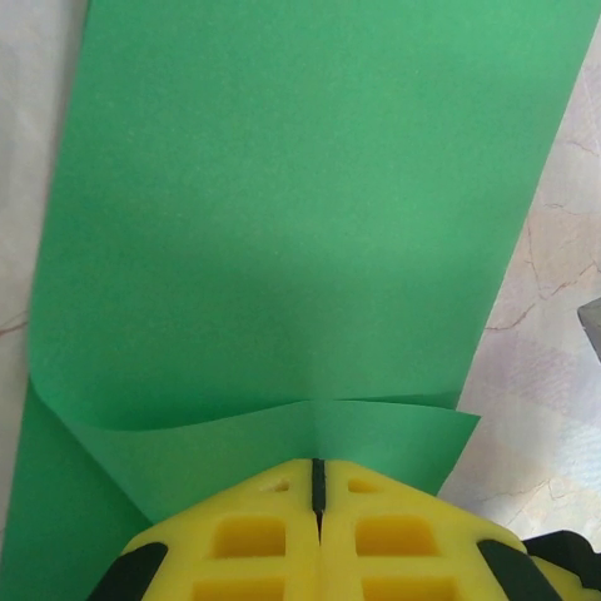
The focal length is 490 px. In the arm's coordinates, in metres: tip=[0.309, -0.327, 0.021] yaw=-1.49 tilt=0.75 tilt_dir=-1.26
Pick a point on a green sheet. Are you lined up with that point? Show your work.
Green sheet: at (293, 182)
Going straight down, the gripper lands at: (310, 481)
Error right in the picture ≈ -0.004 m
Error up in the picture ≈ 0.057 m
Picture right, in the arm's axes = (cos(yaw), sin(yaw)) = (cos(-1.49), sin(-1.49)) = (0.081, -0.997)
Picture up, in the arm's axes = (-sin(yaw), cos(yaw)) = (0.997, 0.081)
Move = error right × picture right + error up × picture up = -0.004 × (0.081, -0.997) + 0.057 × (0.997, 0.081) = (0.057, 0.009) m
Goal = tip + move = (0.309, -0.327) + (0.057, 0.009) = (0.366, -0.318) m
Length of the move = √(0.057² + 0.009²) = 0.058 m
Lined up (within 0.02 m)? 0.058 ≥ 0.02, so no
